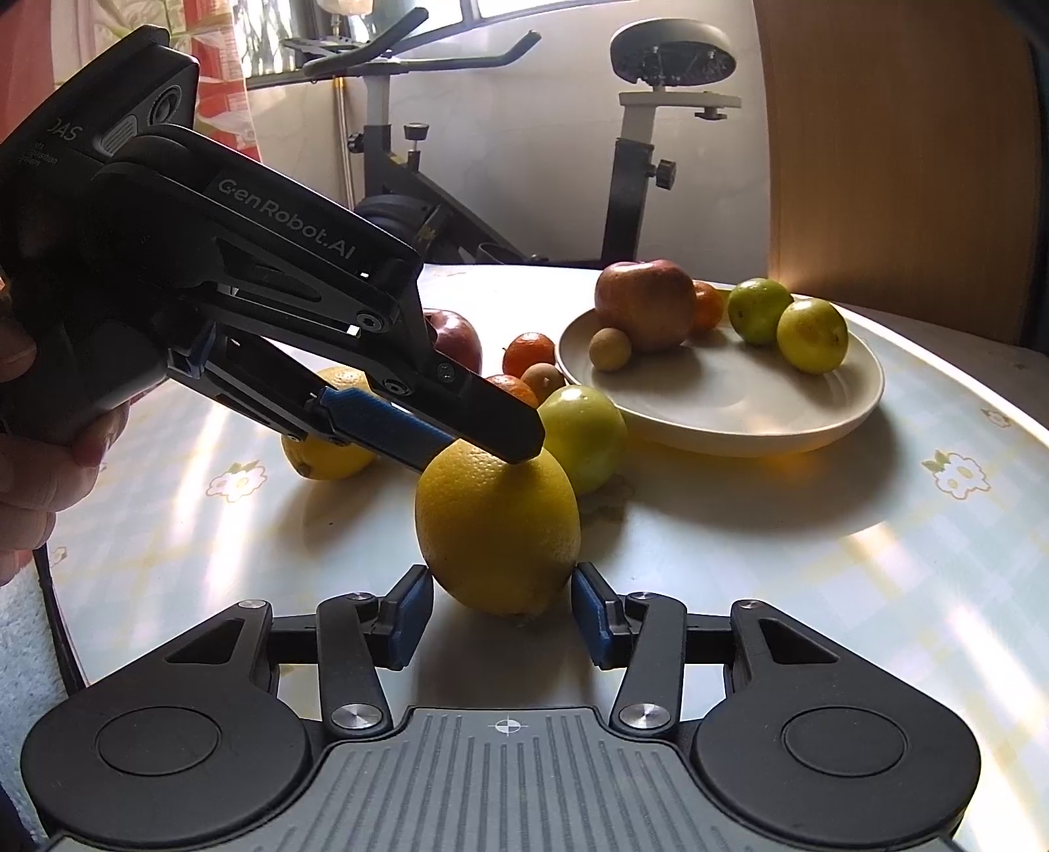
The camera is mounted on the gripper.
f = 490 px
Q: If a level laser beam moves upward across the image from its bottom, which of the exercise bike near (407, 164) or the yellow citrus fruit near (499, 531) does it cross first?
A: The yellow citrus fruit
Q: Is it false that the yellow citrus fruit near (499, 531) is closer to the camera than the exercise bike near (407, 164)?
A: No
Q: First claim: the exercise bike near (407, 164) is closer to the camera than the yellow citrus fruit near (499, 531). Second claim: the yellow citrus fruit near (499, 531) is closer to the camera than the exercise bike near (407, 164). Which should be rejected, the first claim or the second claim?
A: The first claim
Q: Cropping in from just one edge, from which edge, top or bottom, would the exercise bike near (407, 164) survive longer than the yellow citrus fruit near (499, 531)?
A: Bottom
